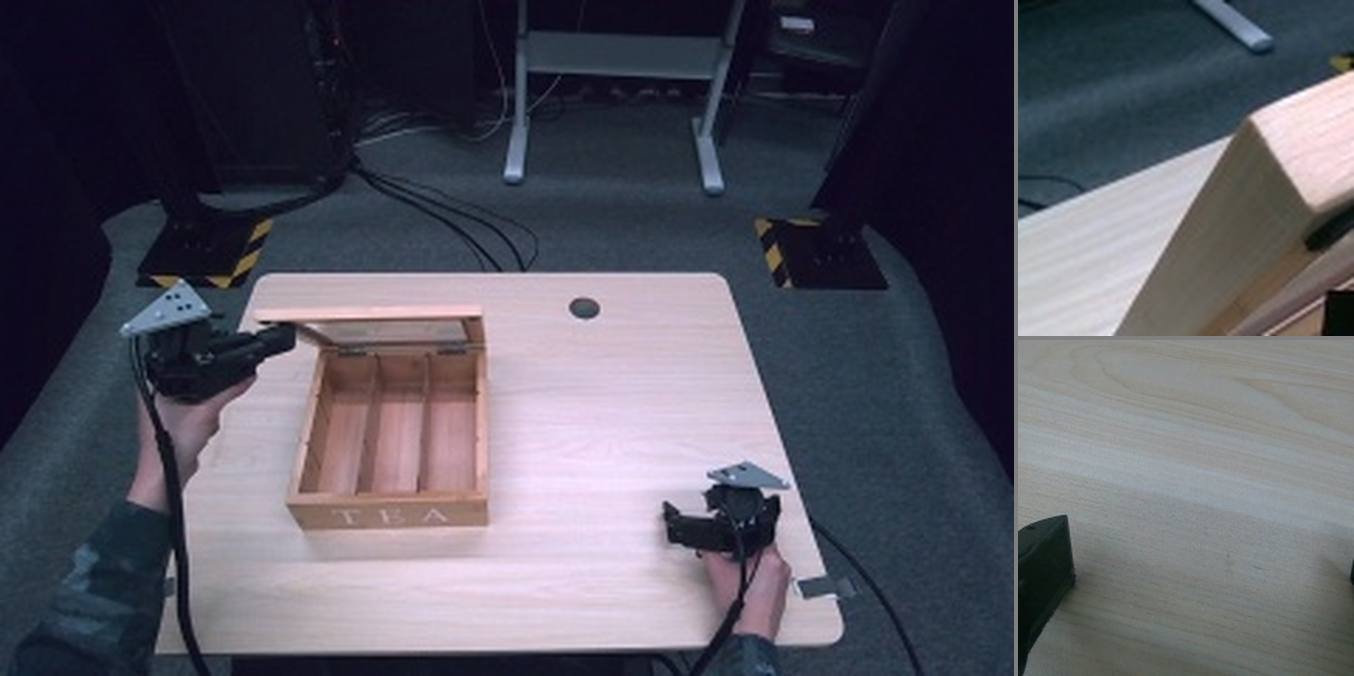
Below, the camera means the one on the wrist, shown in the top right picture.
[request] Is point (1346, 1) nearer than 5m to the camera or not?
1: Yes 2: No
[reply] 1
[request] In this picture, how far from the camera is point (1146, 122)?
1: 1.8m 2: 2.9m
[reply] 1
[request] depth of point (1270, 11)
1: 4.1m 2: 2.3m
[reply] 2
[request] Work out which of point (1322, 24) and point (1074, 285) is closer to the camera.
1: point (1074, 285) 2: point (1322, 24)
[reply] 1
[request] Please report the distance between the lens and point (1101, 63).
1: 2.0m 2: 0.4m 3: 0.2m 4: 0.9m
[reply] 1
